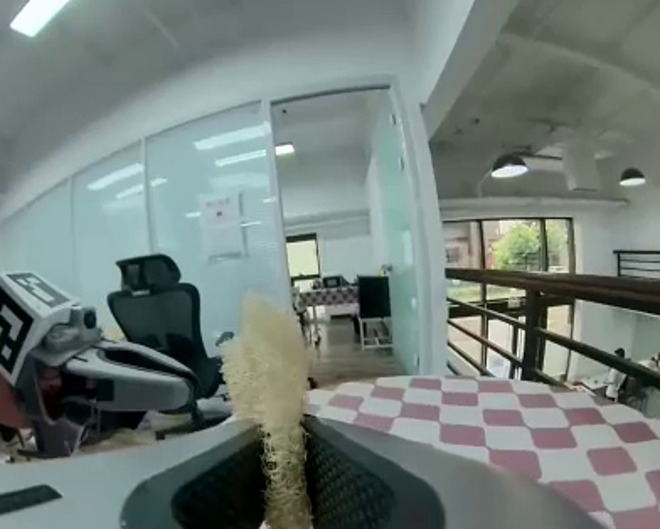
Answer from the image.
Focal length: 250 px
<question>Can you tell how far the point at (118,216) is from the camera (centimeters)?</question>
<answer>~162.6 centimeters</answer>
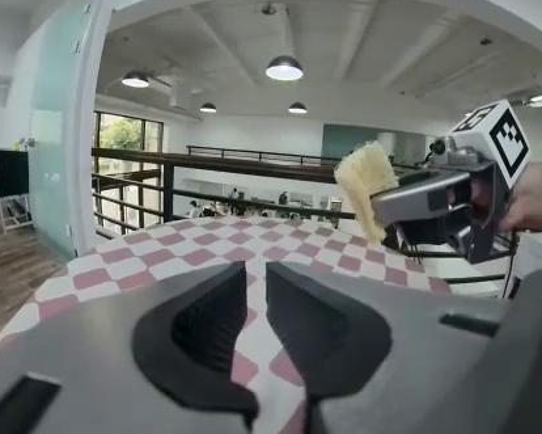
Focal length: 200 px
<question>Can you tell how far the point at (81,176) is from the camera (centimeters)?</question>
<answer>~102.9 centimeters</answer>
